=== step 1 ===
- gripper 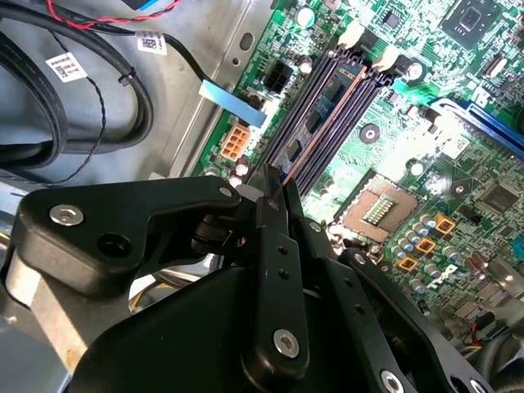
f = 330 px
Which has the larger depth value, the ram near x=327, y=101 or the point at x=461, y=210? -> the point at x=461, y=210
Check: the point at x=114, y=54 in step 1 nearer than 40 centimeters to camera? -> yes
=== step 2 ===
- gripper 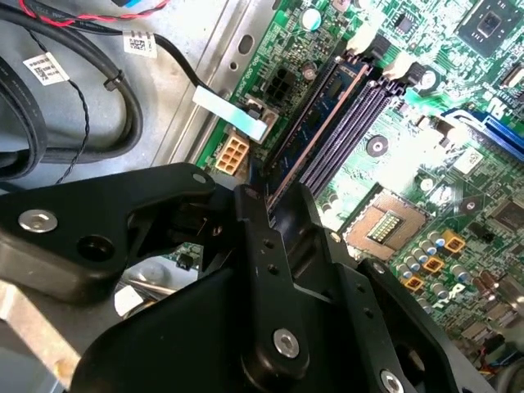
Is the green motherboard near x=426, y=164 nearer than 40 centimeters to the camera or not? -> yes
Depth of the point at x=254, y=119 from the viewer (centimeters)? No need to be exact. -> 14 centimeters
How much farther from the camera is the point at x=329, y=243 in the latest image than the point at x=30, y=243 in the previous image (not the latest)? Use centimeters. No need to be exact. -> 5 centimeters
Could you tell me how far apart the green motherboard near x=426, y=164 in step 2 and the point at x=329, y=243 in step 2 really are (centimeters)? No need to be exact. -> 10 centimeters
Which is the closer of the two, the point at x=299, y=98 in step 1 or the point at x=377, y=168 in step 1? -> the point at x=299, y=98 in step 1
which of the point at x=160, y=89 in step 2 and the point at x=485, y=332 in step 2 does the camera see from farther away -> the point at x=485, y=332 in step 2
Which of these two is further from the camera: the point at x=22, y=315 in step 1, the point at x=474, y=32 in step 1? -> the point at x=474, y=32 in step 1
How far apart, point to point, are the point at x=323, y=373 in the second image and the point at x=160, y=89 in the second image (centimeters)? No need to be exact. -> 16 centimeters
